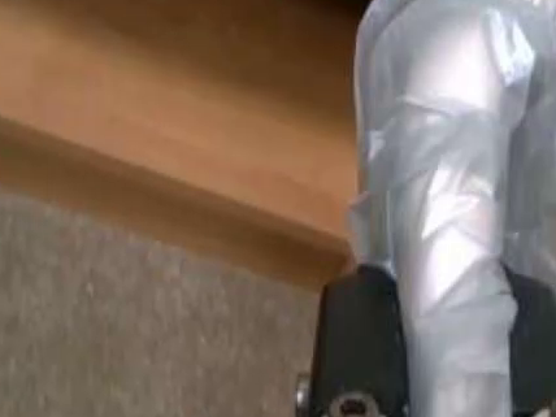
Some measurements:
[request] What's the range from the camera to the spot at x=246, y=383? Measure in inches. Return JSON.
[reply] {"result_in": 17.1}
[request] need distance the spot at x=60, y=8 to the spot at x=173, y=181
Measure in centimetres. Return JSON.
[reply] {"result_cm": 13.1}
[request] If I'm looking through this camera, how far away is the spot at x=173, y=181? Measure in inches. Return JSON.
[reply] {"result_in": 16.6}
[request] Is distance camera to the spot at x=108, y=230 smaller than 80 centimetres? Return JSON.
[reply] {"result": true}
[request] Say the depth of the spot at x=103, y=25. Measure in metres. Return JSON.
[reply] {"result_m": 0.473}
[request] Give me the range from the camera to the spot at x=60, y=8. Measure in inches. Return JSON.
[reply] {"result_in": 18.5}
